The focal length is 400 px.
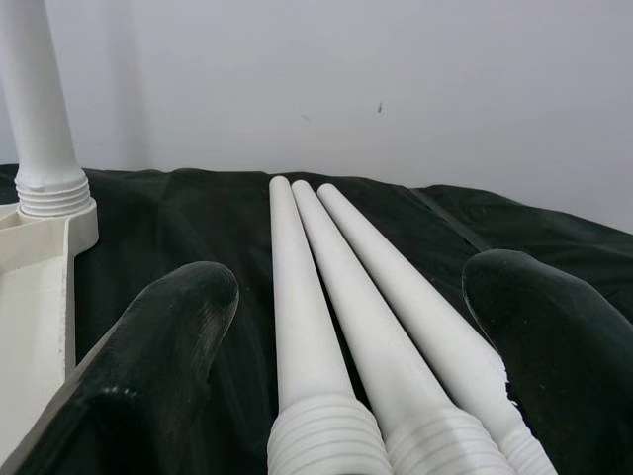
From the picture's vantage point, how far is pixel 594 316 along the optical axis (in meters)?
0.065

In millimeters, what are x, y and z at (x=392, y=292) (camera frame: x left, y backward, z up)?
(-44, -236, -35)

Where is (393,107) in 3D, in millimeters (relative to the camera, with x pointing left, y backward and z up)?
(-103, -538, 169)

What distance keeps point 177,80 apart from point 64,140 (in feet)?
0.716

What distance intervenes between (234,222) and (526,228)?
30.8 cm

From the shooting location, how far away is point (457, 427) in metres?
0.136

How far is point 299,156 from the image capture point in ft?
1.811

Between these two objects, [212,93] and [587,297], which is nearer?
[587,297]

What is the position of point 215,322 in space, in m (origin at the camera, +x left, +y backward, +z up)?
(0.022, -0.085, -0.019)

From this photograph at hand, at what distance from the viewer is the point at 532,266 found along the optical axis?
0.083 meters

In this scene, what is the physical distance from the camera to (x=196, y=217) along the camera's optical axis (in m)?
0.396

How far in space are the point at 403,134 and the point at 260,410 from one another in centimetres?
43.5

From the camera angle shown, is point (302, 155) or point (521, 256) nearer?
point (521, 256)

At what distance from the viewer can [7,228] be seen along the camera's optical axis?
11.70 inches

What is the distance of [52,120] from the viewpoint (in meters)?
0.302

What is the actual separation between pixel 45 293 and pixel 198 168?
11.11 inches

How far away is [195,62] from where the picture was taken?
490 mm

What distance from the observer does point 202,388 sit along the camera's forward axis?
0.077 m

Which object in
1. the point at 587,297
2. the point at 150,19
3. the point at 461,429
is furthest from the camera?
the point at 150,19

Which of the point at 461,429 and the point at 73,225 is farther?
the point at 73,225

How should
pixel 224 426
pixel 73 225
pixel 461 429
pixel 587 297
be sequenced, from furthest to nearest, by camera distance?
pixel 73 225, pixel 224 426, pixel 461 429, pixel 587 297

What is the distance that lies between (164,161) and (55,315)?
30.0 cm

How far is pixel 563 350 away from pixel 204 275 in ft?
0.227
